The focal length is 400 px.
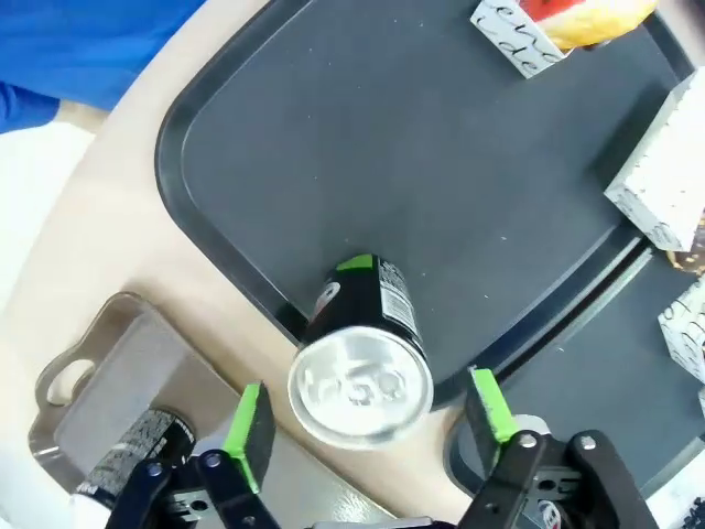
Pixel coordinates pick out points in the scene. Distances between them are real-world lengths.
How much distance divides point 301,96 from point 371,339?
154 mm

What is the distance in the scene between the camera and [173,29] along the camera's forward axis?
206 millimetres

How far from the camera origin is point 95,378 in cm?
27.5

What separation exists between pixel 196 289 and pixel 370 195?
0.427ft

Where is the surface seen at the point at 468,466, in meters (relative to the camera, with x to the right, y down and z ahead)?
(0.086, 0.145, 0.287)

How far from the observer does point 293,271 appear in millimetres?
244

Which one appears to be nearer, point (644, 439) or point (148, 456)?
point (148, 456)

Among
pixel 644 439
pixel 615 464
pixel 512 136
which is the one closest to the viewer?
pixel 615 464

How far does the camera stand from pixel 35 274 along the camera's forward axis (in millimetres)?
252

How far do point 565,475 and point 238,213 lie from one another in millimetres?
217

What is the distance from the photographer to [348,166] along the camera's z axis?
0.734 feet

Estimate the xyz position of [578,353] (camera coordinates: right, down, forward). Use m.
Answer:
(0.158, 0.049, 0.256)

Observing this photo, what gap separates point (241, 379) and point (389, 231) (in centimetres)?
14.6

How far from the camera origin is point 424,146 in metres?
0.219

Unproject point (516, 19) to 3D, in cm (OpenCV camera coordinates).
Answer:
(8.0, -13.6, 16.1)

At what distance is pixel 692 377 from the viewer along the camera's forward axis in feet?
0.864

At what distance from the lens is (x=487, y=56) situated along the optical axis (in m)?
0.200

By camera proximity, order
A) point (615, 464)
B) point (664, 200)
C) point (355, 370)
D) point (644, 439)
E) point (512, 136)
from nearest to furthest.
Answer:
point (615, 464) → point (355, 370) → point (664, 200) → point (512, 136) → point (644, 439)

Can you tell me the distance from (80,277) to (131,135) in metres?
0.116

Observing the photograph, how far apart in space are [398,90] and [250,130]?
8.9 centimetres

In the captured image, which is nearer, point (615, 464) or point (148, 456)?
point (615, 464)

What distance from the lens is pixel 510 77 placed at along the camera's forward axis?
0.668 ft

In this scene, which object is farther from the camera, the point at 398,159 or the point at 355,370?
the point at 398,159
